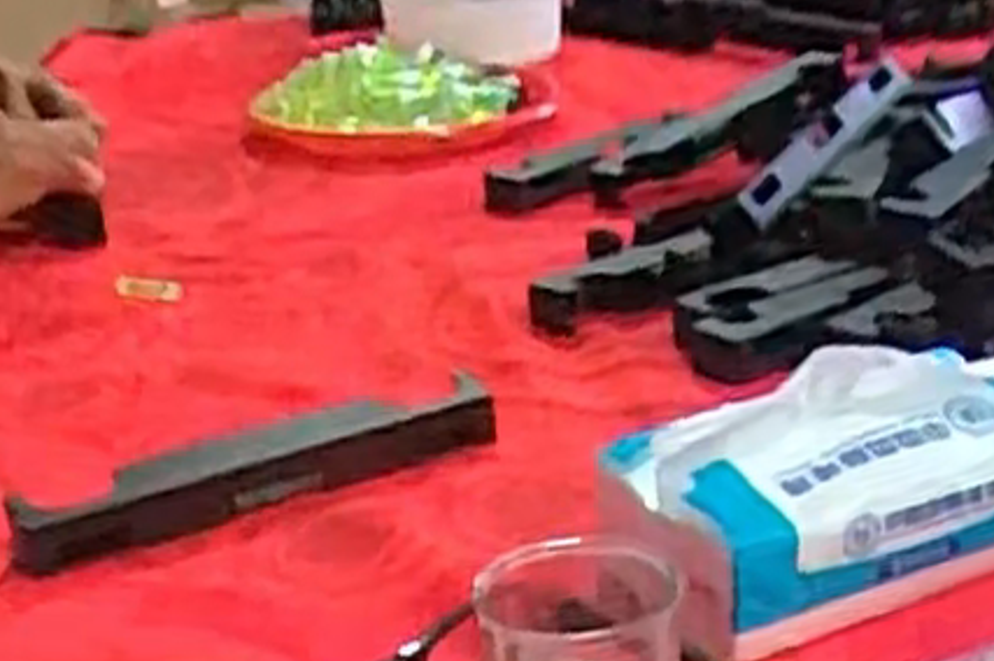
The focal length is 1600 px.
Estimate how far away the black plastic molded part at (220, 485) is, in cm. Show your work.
Edge pixels: (12, 543), (492, 397)
Actual size ~ 20.6 cm
Size in pixels = sqrt((492 - 12)**2 + (543 - 397)**2) = 502 px
Depth = focal length * actual size / size in pixels = 1600 * 20.6 / 502 = 65.7 cm
